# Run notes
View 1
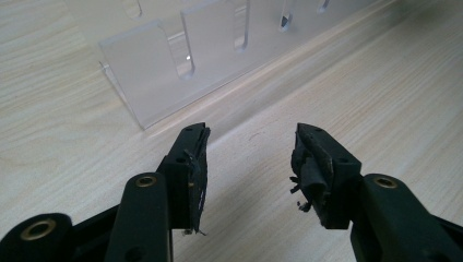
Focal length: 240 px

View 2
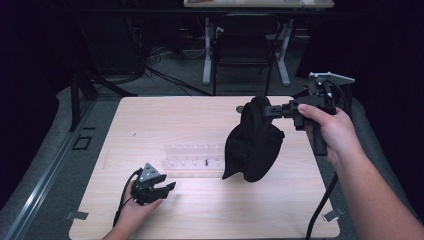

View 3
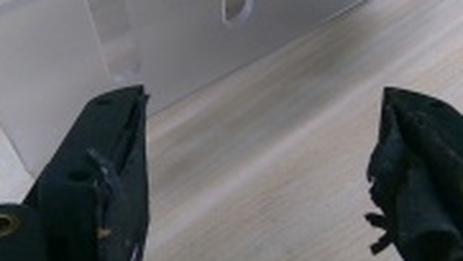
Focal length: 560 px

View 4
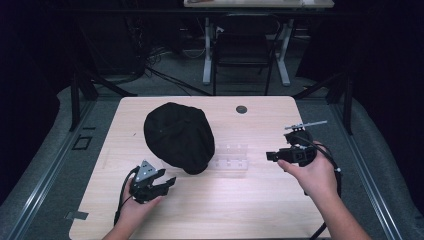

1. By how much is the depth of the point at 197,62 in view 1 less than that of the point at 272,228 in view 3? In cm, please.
3.3 centimetres
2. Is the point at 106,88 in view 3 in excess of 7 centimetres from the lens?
yep
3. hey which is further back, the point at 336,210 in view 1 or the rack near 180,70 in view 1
the rack near 180,70 in view 1
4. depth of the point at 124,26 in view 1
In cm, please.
15.9 centimetres
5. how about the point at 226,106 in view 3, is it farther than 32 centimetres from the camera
nope
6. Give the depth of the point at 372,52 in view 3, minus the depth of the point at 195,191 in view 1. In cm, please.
12.8 centimetres
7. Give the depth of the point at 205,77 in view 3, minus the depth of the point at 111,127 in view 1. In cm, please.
3.4 centimetres
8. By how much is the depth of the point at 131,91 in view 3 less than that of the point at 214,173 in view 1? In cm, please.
3.2 centimetres
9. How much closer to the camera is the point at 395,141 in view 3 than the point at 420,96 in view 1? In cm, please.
7.9 centimetres
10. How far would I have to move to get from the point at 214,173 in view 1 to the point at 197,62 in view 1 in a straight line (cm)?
6.5 centimetres
